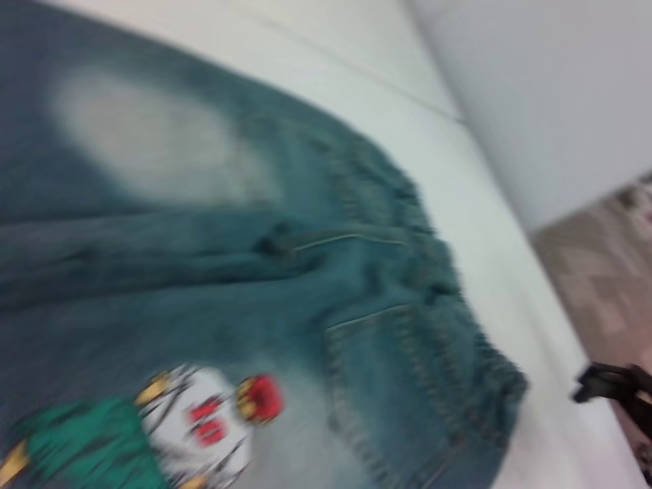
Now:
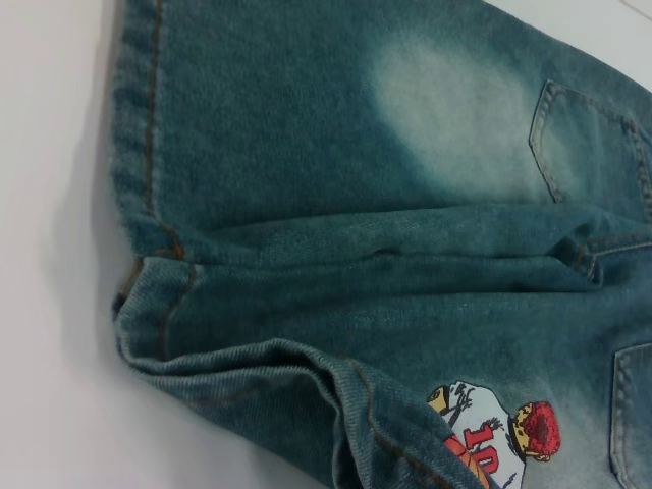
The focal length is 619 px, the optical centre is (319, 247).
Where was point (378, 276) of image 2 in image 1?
[76, 280]
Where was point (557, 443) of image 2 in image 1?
[281, 409]
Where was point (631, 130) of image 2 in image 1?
[327, 151]
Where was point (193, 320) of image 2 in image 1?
out of view
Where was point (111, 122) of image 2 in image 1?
out of view
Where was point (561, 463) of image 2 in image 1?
[287, 425]
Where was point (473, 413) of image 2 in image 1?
[197, 390]
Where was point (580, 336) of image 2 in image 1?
[292, 316]
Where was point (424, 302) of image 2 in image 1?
[126, 297]
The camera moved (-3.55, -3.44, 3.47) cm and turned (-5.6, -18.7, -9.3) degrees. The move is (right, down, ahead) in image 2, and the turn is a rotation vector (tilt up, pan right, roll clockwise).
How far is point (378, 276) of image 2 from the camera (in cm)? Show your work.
Same point in image 1: (76, 280)
Lens distortion: small
Without the rotation = (76, 280) rotated by (5.6, 18.7, 9.3) degrees = (291, 198)
Shift in x = 291 - 378 = -87 px
Pixels from centre = 291 - 319 = -28 px
Depth = (focal length * move right - pixels from centre * move ahead) / shift = (619 * (-3.55) - (-28) * 3.47) / (-87) = (-2197.45 - (-97.16)) / (-87) = -2100.29 / (-87) = 24.1 cm
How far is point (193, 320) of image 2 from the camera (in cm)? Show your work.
Same point in image 1: out of view, so can't triangulate
Depth ≈ 19.6 cm
